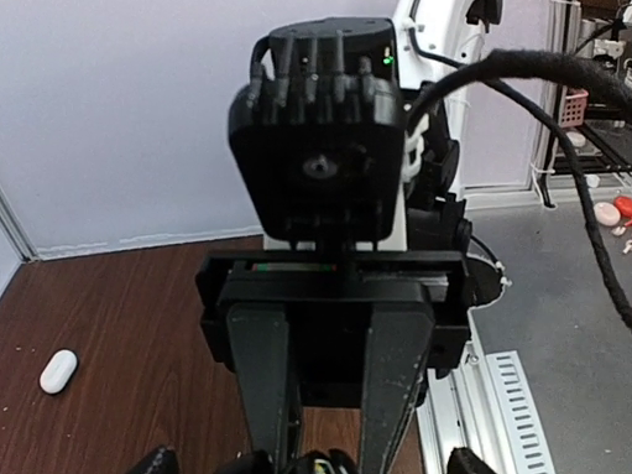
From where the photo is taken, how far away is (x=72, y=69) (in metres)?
0.538

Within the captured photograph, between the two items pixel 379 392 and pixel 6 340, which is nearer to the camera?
pixel 379 392

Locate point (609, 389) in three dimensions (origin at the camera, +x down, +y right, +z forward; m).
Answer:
(0.165, 0.329, 0.364)

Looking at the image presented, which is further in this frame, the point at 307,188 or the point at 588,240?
the point at 588,240

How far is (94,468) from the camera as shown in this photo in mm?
370

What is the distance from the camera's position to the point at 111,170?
0.650 metres

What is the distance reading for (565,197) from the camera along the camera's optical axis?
0.638 meters

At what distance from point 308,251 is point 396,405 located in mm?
64

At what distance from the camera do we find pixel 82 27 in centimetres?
49.9

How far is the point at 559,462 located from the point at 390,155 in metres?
0.403

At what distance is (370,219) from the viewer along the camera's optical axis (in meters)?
0.101

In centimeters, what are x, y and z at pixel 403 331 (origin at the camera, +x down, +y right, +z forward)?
(2.8, 2.6, 12.1)

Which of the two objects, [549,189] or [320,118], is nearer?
[320,118]

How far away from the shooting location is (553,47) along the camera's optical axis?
511mm

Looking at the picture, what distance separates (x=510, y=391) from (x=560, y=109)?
1.447ft

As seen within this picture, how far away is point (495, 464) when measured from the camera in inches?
13.13

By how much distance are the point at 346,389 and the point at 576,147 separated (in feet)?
2.867

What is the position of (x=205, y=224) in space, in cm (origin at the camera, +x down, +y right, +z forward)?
(-2.3, -19.5, 72.0)

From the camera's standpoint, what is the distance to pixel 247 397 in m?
0.112

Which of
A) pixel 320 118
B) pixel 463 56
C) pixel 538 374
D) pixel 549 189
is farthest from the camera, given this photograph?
pixel 549 189

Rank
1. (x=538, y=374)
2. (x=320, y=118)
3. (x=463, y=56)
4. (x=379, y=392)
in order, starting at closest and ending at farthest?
1. (x=320, y=118)
2. (x=379, y=392)
3. (x=463, y=56)
4. (x=538, y=374)

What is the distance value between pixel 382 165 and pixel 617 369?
480 mm

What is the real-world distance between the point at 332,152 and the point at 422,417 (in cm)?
38.2
